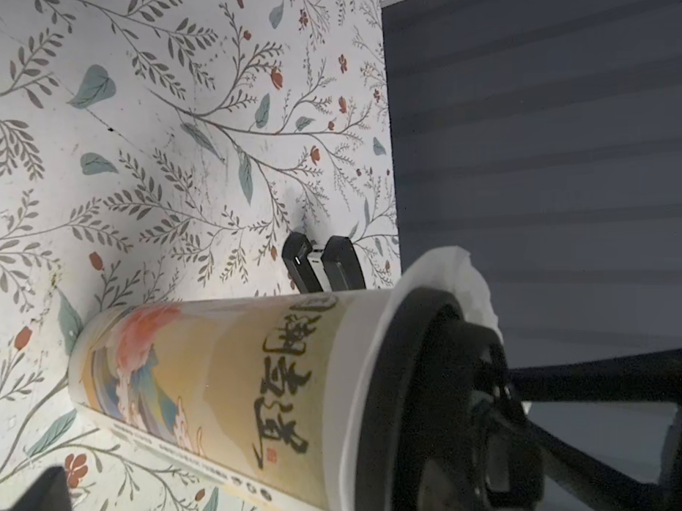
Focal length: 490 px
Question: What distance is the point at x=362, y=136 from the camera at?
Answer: 50.8 cm

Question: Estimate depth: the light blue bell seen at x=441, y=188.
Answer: not in frame

